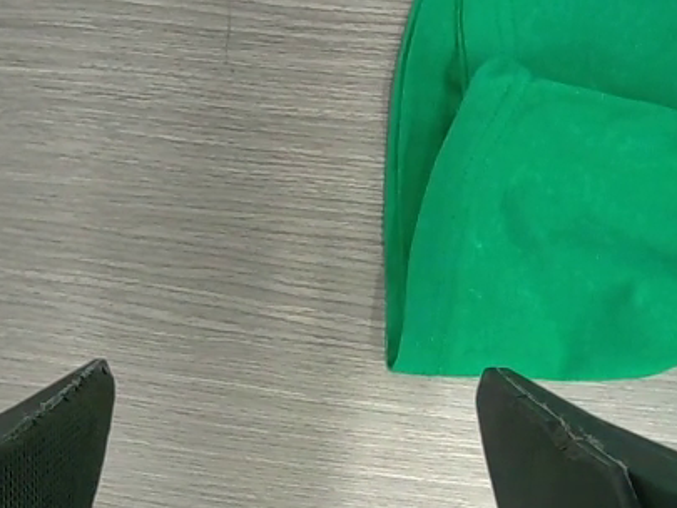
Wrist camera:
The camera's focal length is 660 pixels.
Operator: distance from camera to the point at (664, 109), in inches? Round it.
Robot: 11 in
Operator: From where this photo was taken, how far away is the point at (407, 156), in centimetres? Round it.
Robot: 28 cm
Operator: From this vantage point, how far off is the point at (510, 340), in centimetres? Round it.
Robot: 27 cm
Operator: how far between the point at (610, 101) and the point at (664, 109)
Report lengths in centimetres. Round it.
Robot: 2 cm
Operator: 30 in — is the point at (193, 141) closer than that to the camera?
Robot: yes
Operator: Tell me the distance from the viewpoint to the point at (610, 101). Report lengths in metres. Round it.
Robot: 0.27 m
